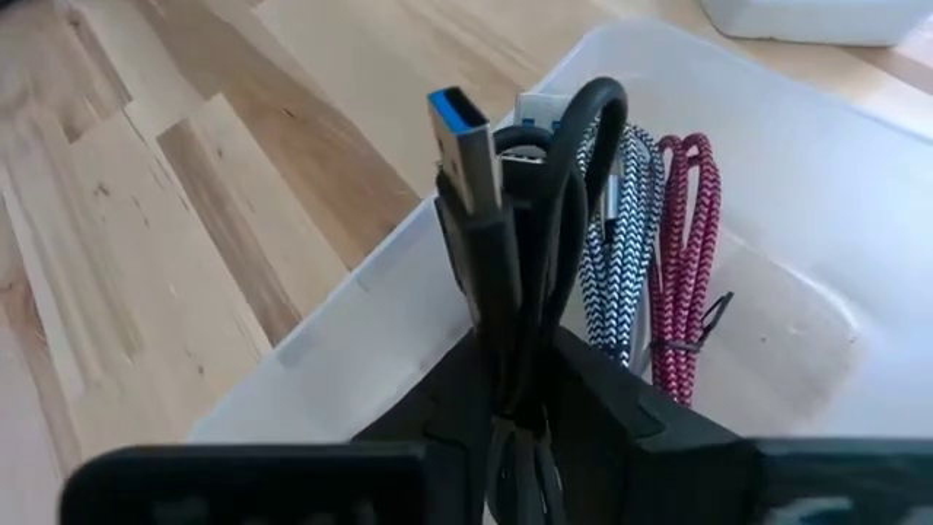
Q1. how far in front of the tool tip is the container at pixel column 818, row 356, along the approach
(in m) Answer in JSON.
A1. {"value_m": 0.042}

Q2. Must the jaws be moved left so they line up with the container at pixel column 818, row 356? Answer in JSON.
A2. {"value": false}

